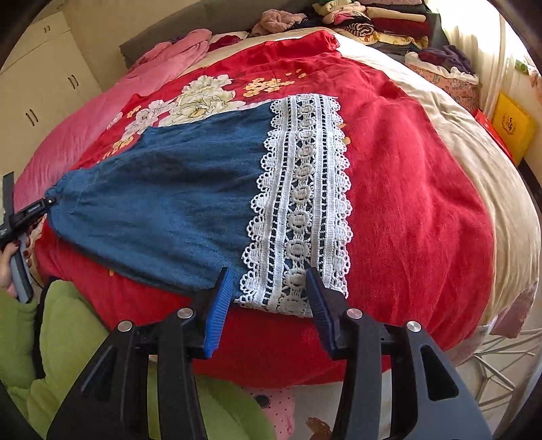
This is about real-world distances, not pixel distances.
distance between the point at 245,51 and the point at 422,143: 494 millimetres.
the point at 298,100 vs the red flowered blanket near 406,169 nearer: The red flowered blanket near 406,169.
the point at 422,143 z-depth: 155 millimetres.
